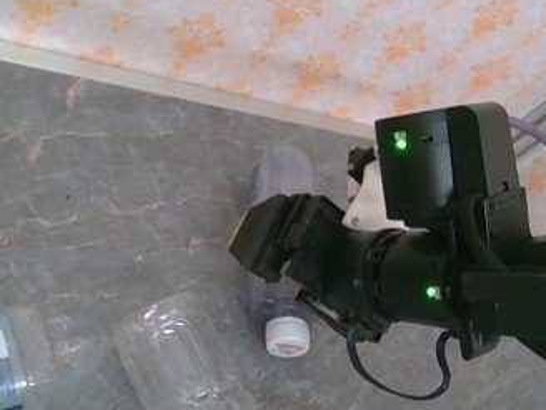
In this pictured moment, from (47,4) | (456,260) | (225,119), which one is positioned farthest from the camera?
(225,119)

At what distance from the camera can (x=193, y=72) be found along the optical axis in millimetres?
641

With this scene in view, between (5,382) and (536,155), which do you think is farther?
(536,155)

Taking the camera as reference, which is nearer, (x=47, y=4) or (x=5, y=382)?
(x=5, y=382)

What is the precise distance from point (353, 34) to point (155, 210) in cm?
28.4

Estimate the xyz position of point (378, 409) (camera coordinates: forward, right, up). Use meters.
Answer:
(0.530, 0.086, -0.167)

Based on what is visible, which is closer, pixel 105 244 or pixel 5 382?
pixel 5 382

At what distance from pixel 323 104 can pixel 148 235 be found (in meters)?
0.317

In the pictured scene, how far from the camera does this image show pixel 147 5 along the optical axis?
0.559m

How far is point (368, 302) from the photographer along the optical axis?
393 mm

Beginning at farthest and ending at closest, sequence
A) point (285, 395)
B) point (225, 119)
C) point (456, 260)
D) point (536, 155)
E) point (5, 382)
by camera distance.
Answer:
point (536, 155), point (225, 119), point (285, 395), point (456, 260), point (5, 382)

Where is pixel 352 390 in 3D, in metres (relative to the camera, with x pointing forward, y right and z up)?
(0.524, 0.063, -0.150)

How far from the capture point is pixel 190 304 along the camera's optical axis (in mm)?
404

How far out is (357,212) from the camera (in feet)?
1.464

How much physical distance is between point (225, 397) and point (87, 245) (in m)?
0.154

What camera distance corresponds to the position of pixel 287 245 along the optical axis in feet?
1.437

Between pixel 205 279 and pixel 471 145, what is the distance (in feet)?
0.785

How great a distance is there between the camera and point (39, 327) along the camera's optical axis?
13.58 inches

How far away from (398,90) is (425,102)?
51mm

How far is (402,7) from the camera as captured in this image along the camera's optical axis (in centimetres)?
64.8

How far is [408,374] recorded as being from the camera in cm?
57.3

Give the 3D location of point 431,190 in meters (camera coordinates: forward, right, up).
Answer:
(0.346, 0.082, 0.007)

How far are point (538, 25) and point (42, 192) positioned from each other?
1.799ft
